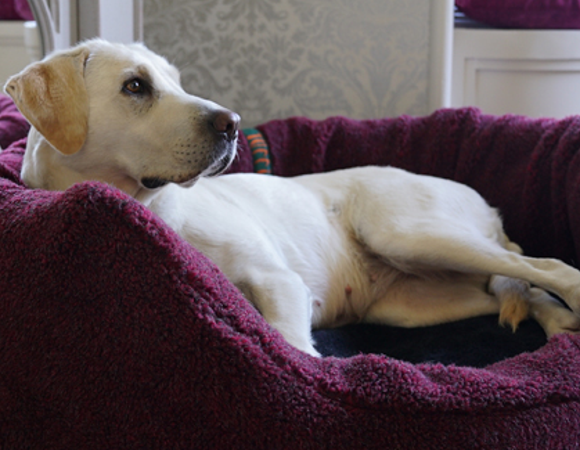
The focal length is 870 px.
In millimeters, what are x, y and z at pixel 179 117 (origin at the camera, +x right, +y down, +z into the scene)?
(-213, -207, 1679)

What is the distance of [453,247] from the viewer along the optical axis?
2.05 meters

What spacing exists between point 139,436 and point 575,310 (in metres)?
0.96

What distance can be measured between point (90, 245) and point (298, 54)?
156cm

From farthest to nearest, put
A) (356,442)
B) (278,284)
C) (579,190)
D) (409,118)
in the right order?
(409,118), (579,190), (278,284), (356,442)

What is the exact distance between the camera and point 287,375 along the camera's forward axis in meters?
1.41

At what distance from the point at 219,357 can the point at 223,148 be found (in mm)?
455

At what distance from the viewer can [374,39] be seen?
2846mm

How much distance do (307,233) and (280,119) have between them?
715 millimetres

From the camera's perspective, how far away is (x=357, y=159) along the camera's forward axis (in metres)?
2.66

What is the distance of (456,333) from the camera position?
2.09 m

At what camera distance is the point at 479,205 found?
2333 mm

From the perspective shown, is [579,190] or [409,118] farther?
[409,118]

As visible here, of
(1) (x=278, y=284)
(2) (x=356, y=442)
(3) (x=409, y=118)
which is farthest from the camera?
(3) (x=409, y=118)

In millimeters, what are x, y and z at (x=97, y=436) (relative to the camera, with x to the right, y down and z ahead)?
(-328, 362, 1479)

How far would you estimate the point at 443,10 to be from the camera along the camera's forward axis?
283 centimetres

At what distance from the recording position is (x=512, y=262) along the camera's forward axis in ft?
6.53

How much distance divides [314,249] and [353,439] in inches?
31.1

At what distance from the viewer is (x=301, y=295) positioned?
184cm

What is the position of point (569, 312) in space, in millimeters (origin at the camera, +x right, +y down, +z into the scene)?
(641, 200, 1959)

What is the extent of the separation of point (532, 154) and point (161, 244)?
138 cm

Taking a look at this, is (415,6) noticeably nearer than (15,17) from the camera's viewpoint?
No

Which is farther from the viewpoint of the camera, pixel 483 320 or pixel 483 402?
pixel 483 320
